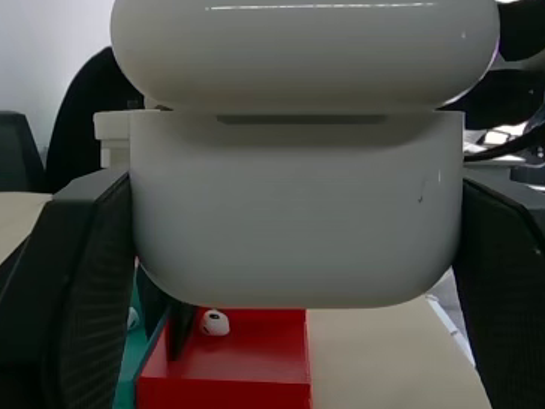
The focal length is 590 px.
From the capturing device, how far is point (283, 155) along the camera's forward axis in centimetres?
8.6

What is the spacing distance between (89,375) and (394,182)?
0.158 feet

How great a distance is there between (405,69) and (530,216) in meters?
0.024

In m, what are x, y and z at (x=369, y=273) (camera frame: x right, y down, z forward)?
(0.014, 0.010, 0.088)

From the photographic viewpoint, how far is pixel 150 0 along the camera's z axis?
0.243 feet

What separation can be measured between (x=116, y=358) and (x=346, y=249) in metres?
0.036

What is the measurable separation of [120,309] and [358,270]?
3.5cm

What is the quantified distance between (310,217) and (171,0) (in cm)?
3.6

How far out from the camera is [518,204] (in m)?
0.078

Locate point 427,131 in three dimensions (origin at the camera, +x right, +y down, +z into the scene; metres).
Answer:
(0.022, -0.011, 0.085)

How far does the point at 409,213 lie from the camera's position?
0.284ft

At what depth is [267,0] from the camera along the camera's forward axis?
2.88 inches

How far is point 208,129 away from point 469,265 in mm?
44

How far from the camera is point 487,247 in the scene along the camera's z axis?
0.280 feet

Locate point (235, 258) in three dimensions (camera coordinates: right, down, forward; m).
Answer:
(-0.006, 0.008, 0.088)

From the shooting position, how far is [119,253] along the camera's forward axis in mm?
84

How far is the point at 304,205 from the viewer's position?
8.7cm

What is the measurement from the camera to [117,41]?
7.8 cm
